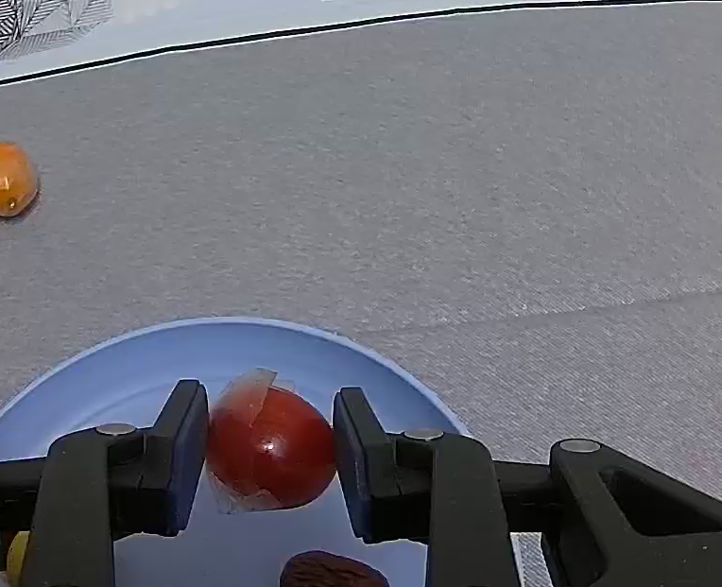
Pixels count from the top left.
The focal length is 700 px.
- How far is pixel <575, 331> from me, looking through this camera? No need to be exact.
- 26cm
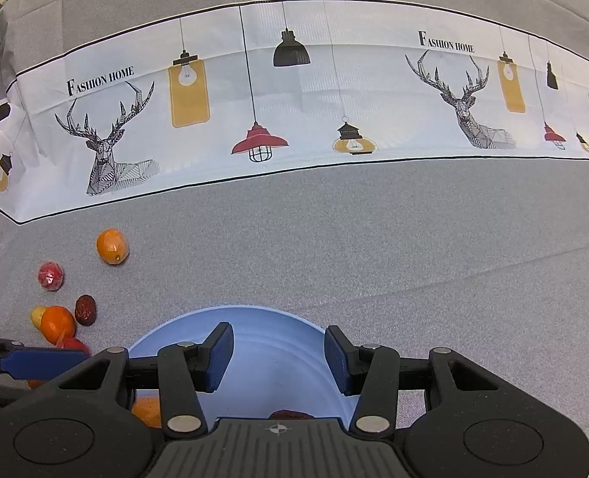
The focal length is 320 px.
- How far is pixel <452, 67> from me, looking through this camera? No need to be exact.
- 47cm
